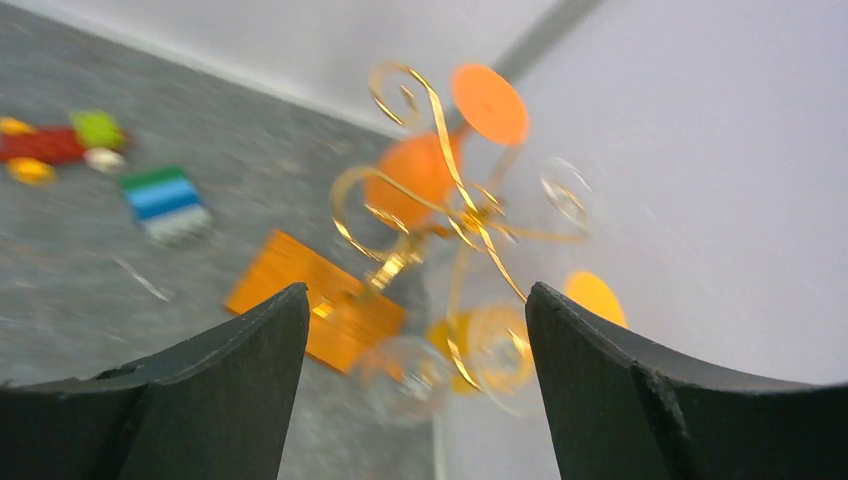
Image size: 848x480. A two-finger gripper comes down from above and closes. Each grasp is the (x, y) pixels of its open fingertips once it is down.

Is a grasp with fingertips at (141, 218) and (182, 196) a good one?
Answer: No

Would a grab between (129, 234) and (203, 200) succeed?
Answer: Yes

